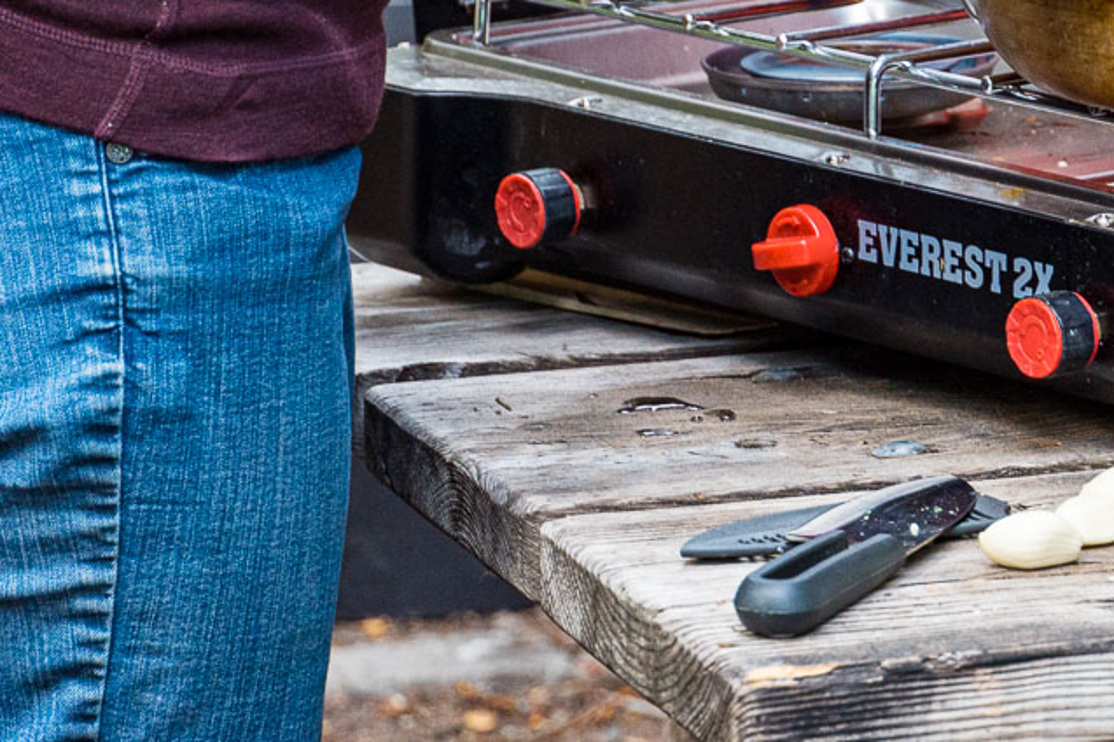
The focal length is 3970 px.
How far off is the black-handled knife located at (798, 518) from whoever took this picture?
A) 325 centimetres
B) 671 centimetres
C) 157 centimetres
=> C
